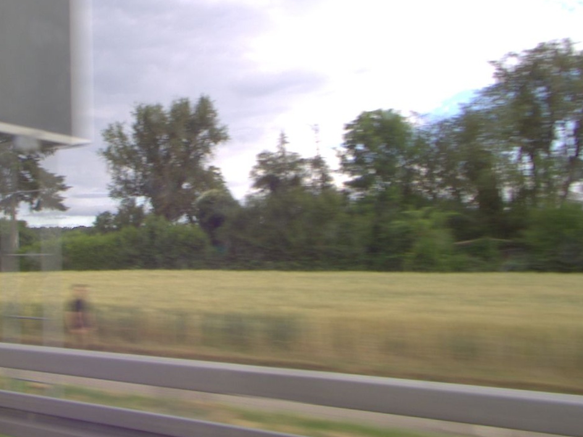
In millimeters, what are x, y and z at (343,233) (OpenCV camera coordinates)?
(2906, 883, 36778)

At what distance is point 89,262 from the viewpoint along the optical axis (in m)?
42.2

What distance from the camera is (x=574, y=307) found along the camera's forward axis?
52.8ft

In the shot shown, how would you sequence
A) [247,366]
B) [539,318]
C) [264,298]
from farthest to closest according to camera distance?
[264,298] > [539,318] > [247,366]

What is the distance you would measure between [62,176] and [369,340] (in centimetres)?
3943

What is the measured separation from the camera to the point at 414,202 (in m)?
43.3

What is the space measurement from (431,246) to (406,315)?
68.3ft

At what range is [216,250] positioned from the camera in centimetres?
4007

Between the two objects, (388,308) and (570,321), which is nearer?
(570,321)

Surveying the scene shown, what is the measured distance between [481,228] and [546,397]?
32288mm

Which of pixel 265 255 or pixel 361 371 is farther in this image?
pixel 265 255

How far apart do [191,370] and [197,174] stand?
47182 mm

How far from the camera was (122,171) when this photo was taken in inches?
2251

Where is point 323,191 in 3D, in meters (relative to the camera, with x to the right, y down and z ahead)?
(2.05, -1.80, 43.13)

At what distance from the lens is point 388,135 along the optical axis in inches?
1636

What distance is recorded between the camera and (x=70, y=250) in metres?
42.4

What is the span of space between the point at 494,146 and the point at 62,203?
32.6 metres

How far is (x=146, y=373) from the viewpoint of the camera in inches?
498

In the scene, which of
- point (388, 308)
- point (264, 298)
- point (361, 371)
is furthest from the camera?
point (264, 298)

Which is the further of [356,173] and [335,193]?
[356,173]

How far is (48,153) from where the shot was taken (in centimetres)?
917

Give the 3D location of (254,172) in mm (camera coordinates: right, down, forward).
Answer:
(-2934, -3314, 46435)

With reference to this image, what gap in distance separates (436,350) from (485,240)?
25.9 metres
